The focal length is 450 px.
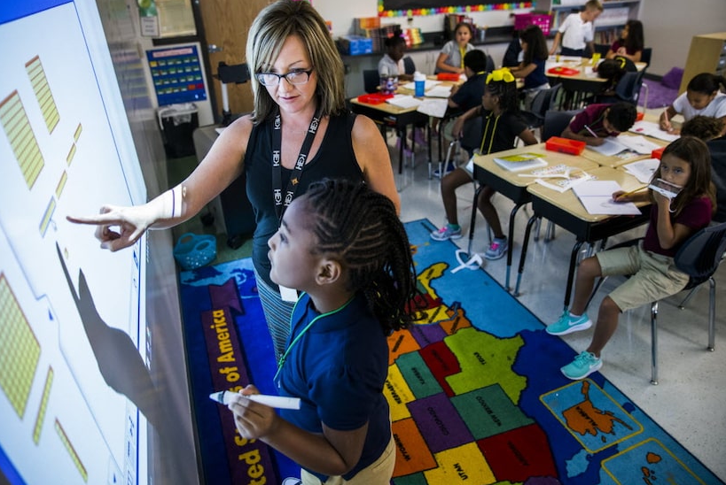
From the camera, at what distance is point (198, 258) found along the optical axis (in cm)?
319

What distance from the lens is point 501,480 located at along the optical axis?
5.96 ft

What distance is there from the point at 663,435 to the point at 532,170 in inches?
58.4

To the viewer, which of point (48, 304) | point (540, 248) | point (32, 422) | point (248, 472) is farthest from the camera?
point (540, 248)

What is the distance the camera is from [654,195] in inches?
80.3

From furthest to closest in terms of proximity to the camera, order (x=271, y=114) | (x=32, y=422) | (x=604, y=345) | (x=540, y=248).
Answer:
1. (x=540, y=248)
2. (x=604, y=345)
3. (x=271, y=114)
4. (x=32, y=422)

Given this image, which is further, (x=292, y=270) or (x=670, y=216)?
(x=670, y=216)

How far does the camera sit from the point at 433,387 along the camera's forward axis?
7.36ft

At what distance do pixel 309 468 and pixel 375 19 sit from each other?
603cm

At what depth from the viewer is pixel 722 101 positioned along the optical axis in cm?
309

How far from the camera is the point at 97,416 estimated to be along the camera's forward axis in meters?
0.67

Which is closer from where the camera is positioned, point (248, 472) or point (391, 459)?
point (391, 459)

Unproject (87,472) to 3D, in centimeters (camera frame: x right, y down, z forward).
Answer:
(-35, 30, 58)

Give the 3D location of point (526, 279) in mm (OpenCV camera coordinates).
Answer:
(1081, 244, 2997)

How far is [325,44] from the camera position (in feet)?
4.17

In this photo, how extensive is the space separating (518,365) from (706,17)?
735 centimetres

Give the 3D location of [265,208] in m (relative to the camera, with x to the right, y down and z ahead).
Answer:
(-0.30, -0.10, 1.38)

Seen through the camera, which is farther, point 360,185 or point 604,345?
point 604,345

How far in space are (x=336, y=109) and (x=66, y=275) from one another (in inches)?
35.4

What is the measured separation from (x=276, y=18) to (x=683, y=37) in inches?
328

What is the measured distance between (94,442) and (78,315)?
0.60 ft

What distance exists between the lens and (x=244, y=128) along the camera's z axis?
4.39 feet

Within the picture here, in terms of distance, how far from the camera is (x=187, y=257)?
3168mm
